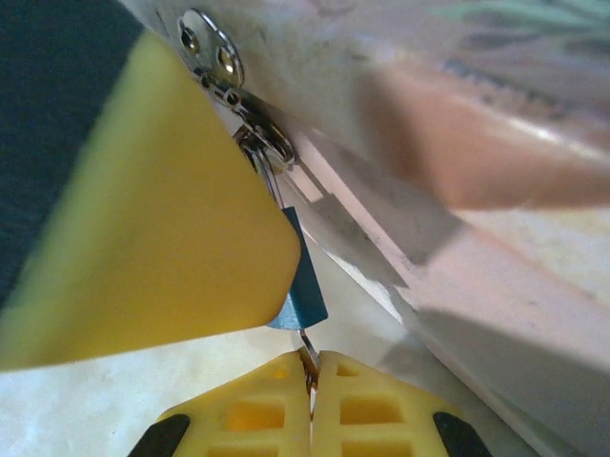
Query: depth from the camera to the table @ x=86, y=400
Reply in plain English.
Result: That's 120 mm.
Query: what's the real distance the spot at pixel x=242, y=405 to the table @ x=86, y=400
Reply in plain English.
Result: Close to 80 mm.
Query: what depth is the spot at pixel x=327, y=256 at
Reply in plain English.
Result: Roughly 125 mm.
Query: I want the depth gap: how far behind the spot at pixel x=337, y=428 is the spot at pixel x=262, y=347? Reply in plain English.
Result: The spot at pixel x=262, y=347 is 54 mm farther back.
